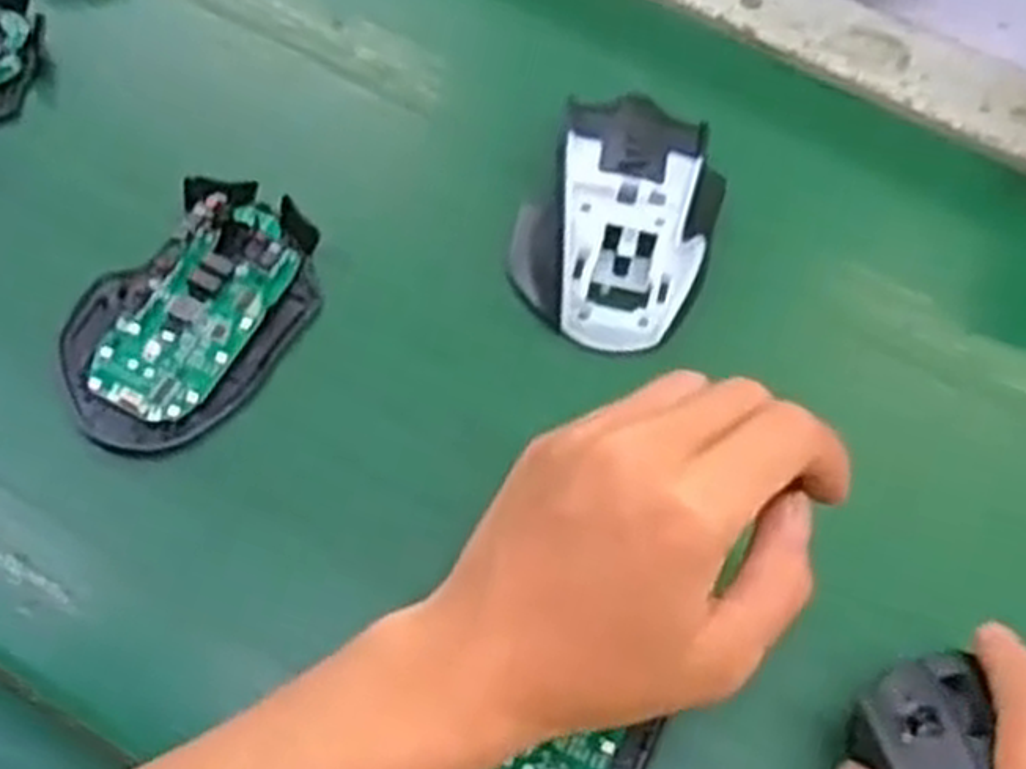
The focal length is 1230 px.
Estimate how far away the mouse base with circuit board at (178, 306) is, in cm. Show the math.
Edges: (295, 203), (86, 437)
True span ≈ 11.7 cm
Span in the image = √((295 - 86)² + (437 - 203)²) = 314 px
Distance from the camera = focal length × true span / span in the image = 1230 × 11.7 / 314 = 45.8 cm
